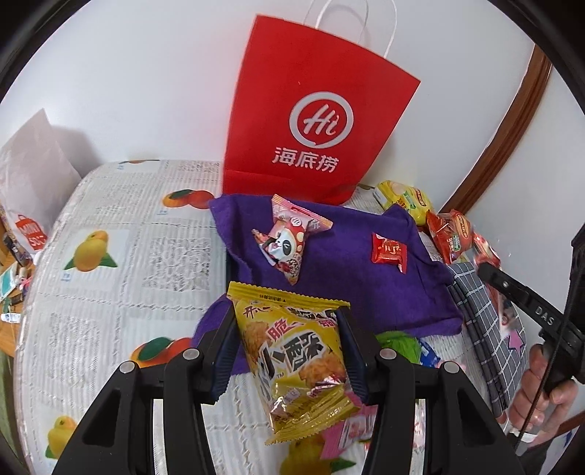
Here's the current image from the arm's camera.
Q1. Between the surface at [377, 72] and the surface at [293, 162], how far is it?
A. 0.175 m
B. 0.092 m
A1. A.

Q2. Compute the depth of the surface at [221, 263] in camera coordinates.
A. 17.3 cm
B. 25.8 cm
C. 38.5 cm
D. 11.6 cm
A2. B.

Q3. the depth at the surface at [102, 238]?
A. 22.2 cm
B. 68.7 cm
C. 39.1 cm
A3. A.

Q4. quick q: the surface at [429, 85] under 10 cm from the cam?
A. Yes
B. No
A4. B.

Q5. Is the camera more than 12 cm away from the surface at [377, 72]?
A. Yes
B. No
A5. A.

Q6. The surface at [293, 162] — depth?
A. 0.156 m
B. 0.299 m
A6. B.

